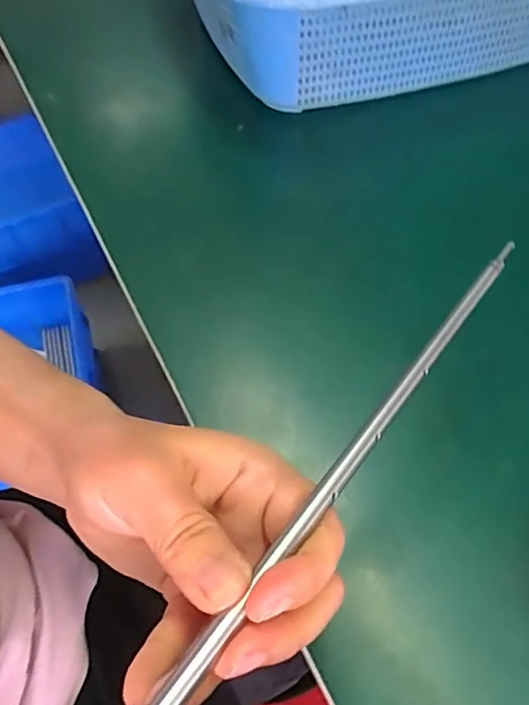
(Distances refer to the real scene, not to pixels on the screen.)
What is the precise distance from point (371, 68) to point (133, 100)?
532mm

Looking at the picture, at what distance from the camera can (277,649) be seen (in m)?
0.16

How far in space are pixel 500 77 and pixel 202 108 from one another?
0.43 metres

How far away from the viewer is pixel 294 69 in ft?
1.34

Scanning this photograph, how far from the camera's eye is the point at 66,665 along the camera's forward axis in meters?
0.32

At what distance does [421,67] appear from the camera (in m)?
0.43

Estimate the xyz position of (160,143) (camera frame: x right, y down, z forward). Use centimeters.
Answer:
(-13.3, -28.3, 86.8)

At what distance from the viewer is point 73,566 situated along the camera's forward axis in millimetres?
362

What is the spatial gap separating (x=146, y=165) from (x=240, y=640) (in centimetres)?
81.1

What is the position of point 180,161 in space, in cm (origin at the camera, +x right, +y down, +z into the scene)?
(-10.2, -25.0, 83.8)

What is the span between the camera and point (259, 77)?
43.0 centimetres

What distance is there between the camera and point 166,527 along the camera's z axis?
176 mm

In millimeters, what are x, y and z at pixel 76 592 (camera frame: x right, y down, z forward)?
(-109, 147, 351)

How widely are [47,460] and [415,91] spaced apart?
383 millimetres

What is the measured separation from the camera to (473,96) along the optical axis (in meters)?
0.47

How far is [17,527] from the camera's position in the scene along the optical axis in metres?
0.37
